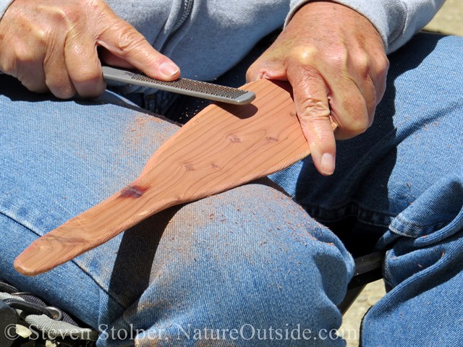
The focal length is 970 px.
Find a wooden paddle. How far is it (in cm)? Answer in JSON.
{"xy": [186, 170], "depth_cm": 71.6}
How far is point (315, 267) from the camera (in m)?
0.707
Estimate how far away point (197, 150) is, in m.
0.736
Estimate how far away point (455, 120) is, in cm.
82.6
